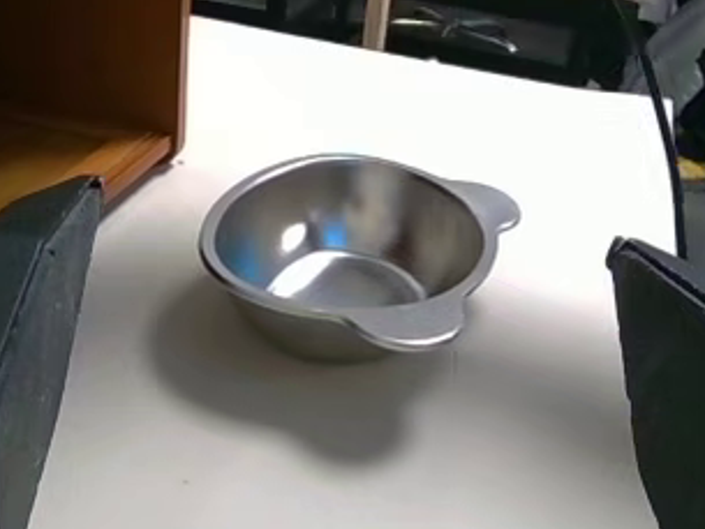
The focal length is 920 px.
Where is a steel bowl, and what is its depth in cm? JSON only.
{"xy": [354, 257], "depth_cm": 43.7}
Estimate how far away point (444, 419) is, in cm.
35.1
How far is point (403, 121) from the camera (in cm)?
61.5
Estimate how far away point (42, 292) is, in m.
0.08
